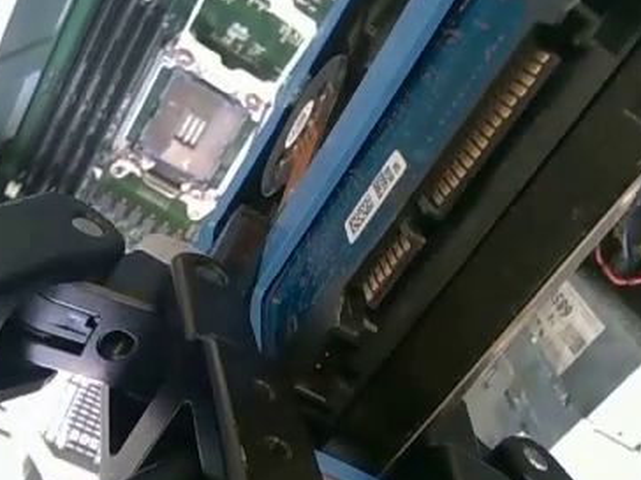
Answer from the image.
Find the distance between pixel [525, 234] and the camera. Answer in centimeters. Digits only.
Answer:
10
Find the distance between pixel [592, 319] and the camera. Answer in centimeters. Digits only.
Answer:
41
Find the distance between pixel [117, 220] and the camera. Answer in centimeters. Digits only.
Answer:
47
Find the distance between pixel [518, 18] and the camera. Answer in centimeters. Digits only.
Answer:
10
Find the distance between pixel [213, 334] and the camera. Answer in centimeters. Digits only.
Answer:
10
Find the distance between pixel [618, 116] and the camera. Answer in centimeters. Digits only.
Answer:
9
